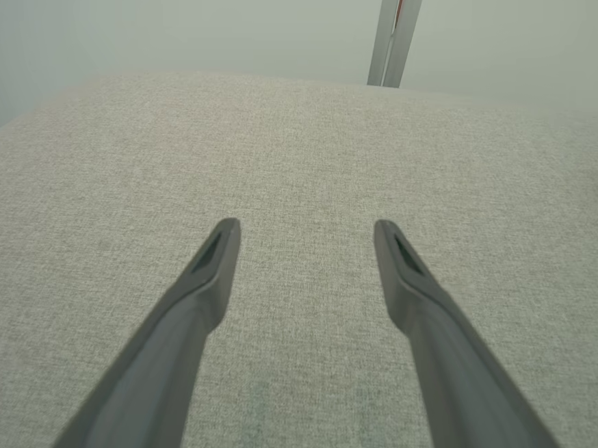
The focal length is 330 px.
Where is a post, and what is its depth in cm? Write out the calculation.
Pixel: (400, 33)
Edges: (377, 26), (412, 33)
Size in pixels = sqrt((412 - 377)^2 + (33 - 26)^2) = 36 px
Physical size: about 7.6 cm
Depth = focal length * physical size / size in pixels = 330 * 7.6 / 36 = 69.7 cm
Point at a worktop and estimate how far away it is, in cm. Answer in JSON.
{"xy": [297, 155], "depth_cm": 28.4}
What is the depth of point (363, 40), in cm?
70.6
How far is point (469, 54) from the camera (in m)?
0.71
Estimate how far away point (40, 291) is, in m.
0.18
